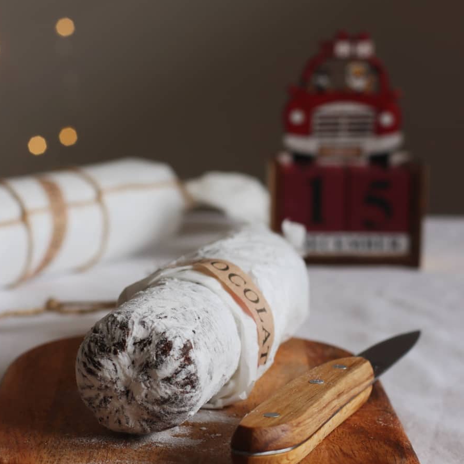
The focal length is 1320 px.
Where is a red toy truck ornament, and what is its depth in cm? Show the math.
Pixel: (349, 161)
Edge pixels: (331, 40), (361, 262)
Span in pixels = √((361 − 331)² + (262 − 40)²) = 224 px
Real span ≈ 17.1 cm
Depth = focal length × real span ÷ span in pixels = 1320 × 17.1 ÷ 224 = 100.8 cm
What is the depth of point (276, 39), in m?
1.232
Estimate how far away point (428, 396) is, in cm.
75.5
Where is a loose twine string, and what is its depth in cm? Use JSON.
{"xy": [46, 309], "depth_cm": 87.3}
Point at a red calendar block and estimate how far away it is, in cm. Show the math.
Pixel: (351, 209)
Edge pixels: (271, 194), (420, 223)
Span in pixels = √((420 − 271)² + (223 − 194)²) = 152 px
Real span ≈ 11.6 cm
Depth = focal length × real span ÷ span in pixels = 1320 × 11.6 ÷ 152 = 100.7 cm
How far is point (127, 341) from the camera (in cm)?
62.7
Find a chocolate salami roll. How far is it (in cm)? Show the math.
Pixel: (194, 334)
Edge pixels: (90, 408), (299, 258)
Span in pixels = √((299 − 90)² + (408 − 258)²) = 257 px
Real span ≈ 12.6 cm
Depth = focal length × real span ÷ span in pixels = 1320 × 12.6 ÷ 257 = 64.7 cm
